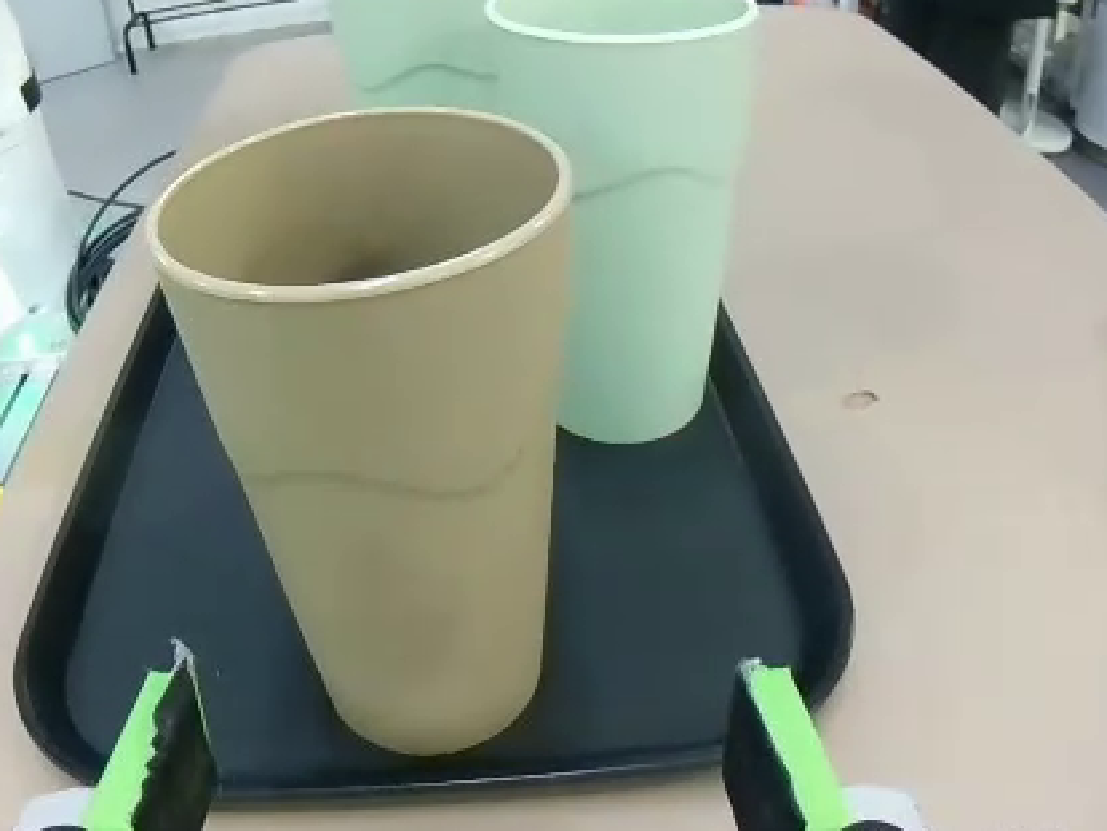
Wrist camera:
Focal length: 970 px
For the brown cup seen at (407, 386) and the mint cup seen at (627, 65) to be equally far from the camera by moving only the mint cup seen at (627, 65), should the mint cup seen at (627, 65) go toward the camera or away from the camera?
Toward the camera
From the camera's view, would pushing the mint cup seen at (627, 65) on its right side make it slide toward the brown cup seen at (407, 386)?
Yes
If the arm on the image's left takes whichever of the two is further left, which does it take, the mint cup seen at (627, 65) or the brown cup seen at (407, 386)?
The brown cup
